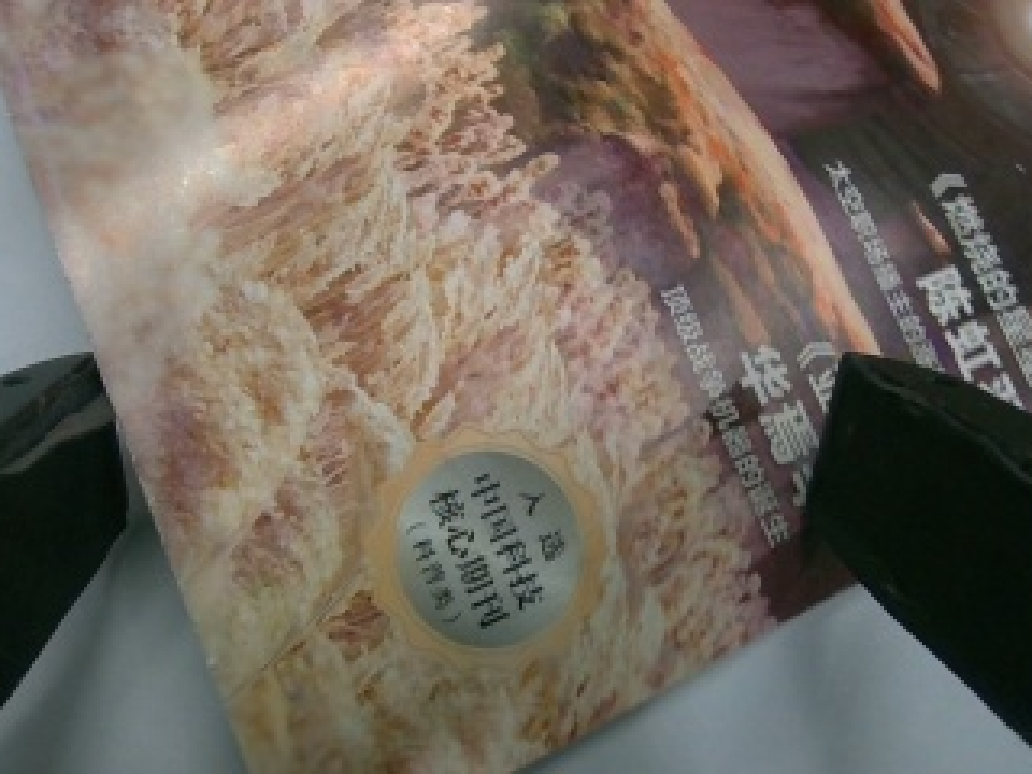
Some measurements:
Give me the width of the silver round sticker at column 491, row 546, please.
2.3 cm
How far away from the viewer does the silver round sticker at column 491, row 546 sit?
8.5 cm
